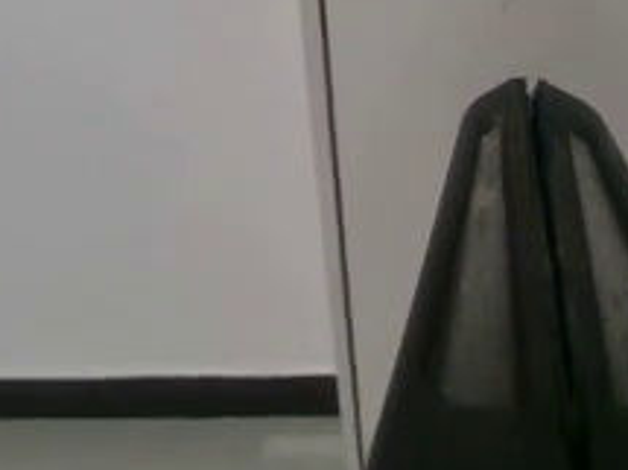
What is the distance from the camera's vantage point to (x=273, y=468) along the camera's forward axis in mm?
1150

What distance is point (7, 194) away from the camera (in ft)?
3.204

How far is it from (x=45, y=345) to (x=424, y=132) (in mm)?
744

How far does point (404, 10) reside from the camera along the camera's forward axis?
45.4cm

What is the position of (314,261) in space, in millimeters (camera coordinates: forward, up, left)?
(1013, -26, -2)

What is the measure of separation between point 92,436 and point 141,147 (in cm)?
43.0

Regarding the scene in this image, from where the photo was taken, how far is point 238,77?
85.5cm

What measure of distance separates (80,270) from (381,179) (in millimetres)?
590

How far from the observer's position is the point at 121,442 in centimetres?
119.1

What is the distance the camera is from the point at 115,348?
3.722 feet

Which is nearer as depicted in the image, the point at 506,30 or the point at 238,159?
the point at 506,30

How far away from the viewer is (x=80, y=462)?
1.179m

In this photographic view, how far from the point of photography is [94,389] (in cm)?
117.2

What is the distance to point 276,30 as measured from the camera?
0.815 metres

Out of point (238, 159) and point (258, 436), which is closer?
point (238, 159)

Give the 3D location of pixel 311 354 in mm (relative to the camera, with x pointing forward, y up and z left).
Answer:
(1124, -135, 0)

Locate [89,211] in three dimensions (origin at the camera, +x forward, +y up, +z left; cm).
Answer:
(98.8, 2.5, 21.7)

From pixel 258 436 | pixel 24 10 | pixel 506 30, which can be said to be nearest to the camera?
pixel 506 30

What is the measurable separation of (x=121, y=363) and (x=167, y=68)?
1.389 feet

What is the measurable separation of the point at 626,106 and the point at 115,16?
0.482 metres

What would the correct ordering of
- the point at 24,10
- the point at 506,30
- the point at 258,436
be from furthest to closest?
the point at 258,436, the point at 24,10, the point at 506,30

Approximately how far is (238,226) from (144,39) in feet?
0.747
